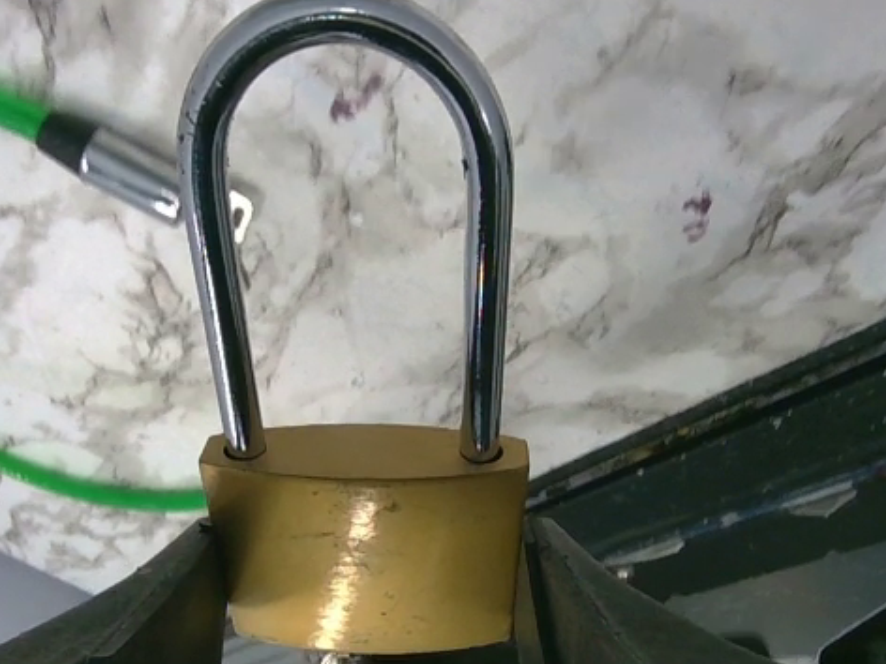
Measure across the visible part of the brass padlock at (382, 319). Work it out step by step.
Real size ≈ 4.9 cm
Endpoints: (206, 328), (506, 313)
Size in pixels = √((506 − 206)² + (328 − 313)²) = 300 px
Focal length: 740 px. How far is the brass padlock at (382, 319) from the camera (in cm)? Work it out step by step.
Depth = focal length × real size ÷ size in pixels = 740 × 4.9 ÷ 300 = 12.1 cm
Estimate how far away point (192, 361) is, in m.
0.383
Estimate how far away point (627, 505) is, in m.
0.422
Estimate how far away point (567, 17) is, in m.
0.229
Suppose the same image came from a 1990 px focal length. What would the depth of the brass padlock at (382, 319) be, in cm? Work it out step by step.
Depth = focal length × real size ÷ size in pixels = 1990 × 4.9 ÷ 300 = 32.5 cm
